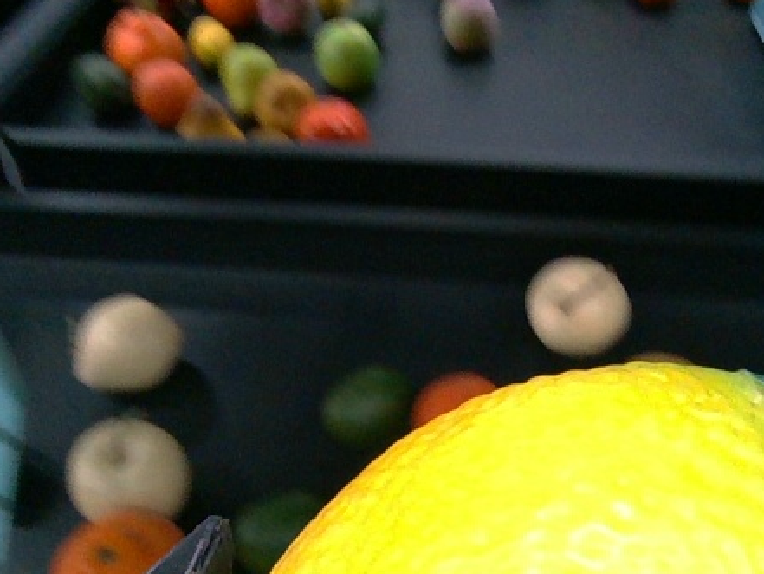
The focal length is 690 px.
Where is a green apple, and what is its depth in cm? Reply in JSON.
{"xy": [340, 54], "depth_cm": 87.6}
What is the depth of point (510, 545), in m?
0.06
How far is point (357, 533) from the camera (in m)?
0.07
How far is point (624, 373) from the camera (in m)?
0.08
